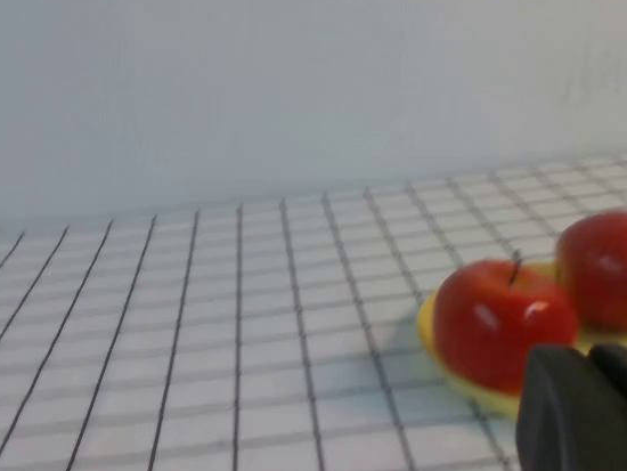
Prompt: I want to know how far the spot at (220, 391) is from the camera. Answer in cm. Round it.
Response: approximately 44 centimeters

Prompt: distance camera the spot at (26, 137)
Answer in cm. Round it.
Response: approximately 66 centimeters

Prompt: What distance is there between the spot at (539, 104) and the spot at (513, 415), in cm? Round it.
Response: approximately 42 centimeters

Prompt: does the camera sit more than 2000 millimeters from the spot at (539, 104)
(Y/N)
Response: N

